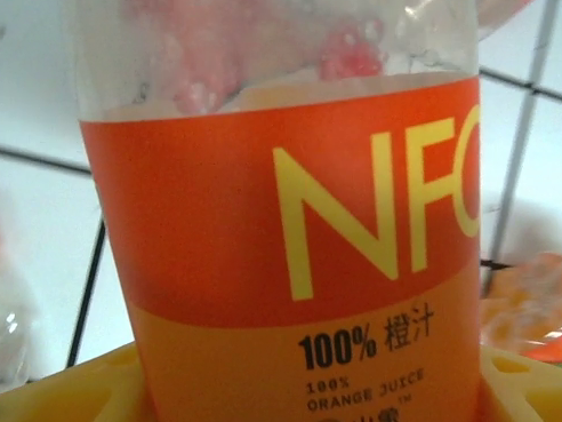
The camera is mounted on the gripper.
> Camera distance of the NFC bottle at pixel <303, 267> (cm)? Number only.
4.8
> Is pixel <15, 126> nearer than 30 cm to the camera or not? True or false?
true
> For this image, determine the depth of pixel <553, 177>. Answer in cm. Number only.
24.2
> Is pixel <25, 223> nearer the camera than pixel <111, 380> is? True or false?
false
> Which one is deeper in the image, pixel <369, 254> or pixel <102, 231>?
pixel <102, 231>
